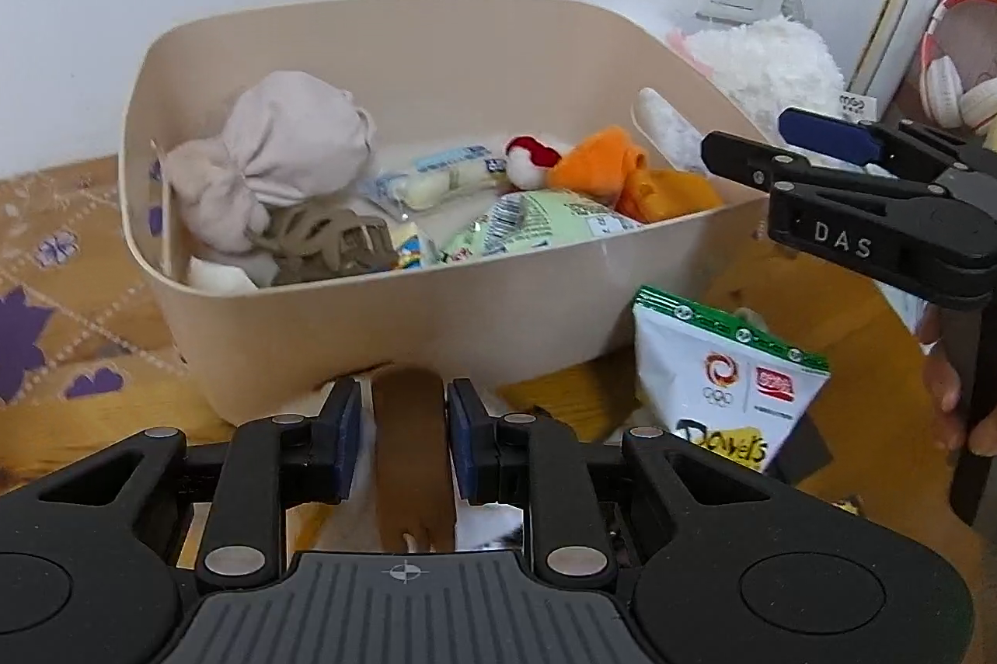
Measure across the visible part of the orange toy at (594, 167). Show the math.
True size ≈ 3.3 cm
Endpoints: (574, 147), (620, 193)
Size in pixels = √((620 - 574)² + (193 - 147)²) = 65 px
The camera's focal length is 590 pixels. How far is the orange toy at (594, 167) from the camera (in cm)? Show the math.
Depth = focal length × true size / size in pixels = 590 × 3.3 / 65 = 30.0 cm
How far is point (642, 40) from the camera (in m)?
0.322
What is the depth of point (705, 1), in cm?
44.7
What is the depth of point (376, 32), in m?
0.319
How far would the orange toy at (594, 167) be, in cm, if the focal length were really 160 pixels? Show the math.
Depth = focal length × true size / size in pixels = 160 × 3.3 / 65 = 8.1 cm
